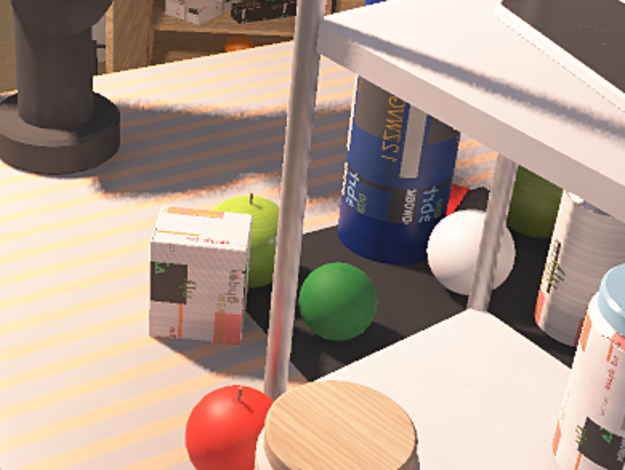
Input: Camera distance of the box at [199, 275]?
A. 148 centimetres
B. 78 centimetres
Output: B
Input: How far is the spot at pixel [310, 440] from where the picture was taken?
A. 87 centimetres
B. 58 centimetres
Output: B
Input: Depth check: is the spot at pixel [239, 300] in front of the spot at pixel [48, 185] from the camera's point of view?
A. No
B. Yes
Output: B
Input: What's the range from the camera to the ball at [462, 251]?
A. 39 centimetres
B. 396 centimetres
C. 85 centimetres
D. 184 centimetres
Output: C
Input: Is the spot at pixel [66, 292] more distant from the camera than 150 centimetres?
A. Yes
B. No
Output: B
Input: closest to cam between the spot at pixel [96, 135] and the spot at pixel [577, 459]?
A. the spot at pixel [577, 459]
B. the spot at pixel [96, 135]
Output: A
